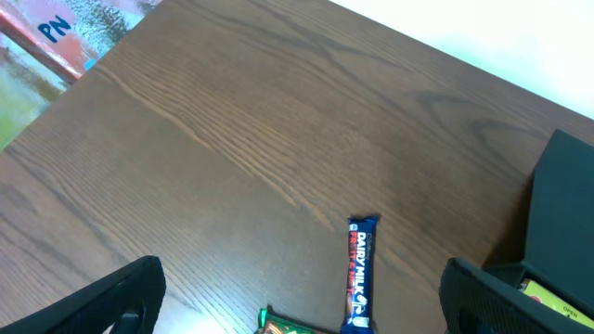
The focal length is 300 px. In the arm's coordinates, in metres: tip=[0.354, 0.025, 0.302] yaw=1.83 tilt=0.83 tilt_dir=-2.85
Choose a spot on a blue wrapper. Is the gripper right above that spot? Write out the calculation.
Blue wrapper: pixel (362, 225)
Where the gripper would land: (306, 281)
Offset right in the image ~ 0.073 m
Offset up in the image ~ 0.069 m
Image right, in the arm's axes = (cos(yaw), sin(yaw)) = (cos(1.83), sin(1.83)) = (-0.256, 0.967)
Image up, in the arm's axes = (-sin(yaw), cos(yaw)) = (-0.967, -0.256)
Move = offset right * image right + offset up * image up = 0.073 * (-0.256, 0.967) + 0.069 * (-0.967, -0.256) = (-0.085, 0.053) m
Goal = tip + move = (0.354, 0.025) + (-0.085, 0.053) = (0.269, 0.078) m
Distance to move = sqrt((-0.085)**2 + 0.053**2) = 0.100 m
Lined up (within 0.02 m)? 0.100 >= 0.02, so no
